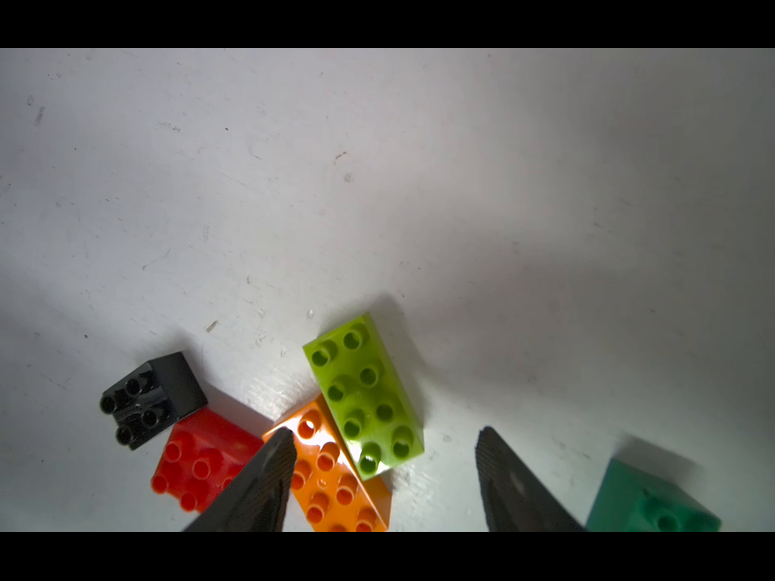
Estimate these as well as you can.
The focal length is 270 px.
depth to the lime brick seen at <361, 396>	12.3 centimetres
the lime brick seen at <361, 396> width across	3.4 centimetres
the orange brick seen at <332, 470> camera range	12.2 centimetres
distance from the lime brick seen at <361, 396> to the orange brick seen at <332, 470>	3.4 centimetres
